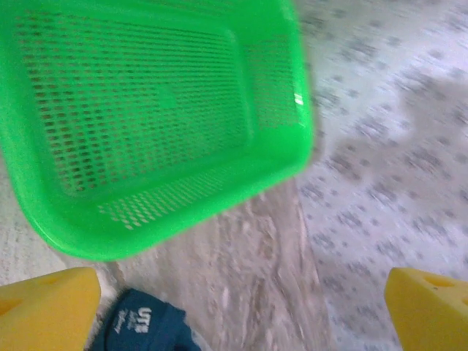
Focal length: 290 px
Which sideways direction is away from the navy cloth at [142, 323] for the gripper, left or right?
Answer: right
In the image, is the navy cloth at [142, 323] up or down from the green basket at [151, 113]?
Answer: down
In the frame, are the gripper jaws left or right of the green basket at [151, 113]?
Answer: right
